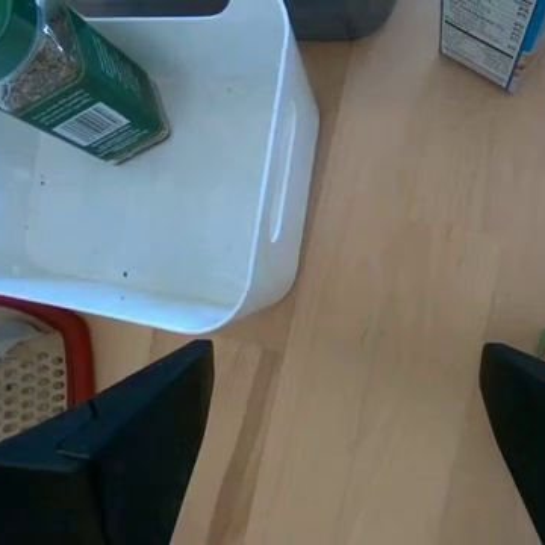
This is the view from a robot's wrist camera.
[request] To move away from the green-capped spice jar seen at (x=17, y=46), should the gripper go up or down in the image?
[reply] down
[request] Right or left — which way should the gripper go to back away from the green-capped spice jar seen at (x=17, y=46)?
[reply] right
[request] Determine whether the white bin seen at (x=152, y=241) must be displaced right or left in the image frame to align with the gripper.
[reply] right
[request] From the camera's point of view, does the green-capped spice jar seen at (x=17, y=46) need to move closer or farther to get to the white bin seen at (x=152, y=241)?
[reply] farther
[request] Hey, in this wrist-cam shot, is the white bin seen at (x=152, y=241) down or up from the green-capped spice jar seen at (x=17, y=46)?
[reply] down
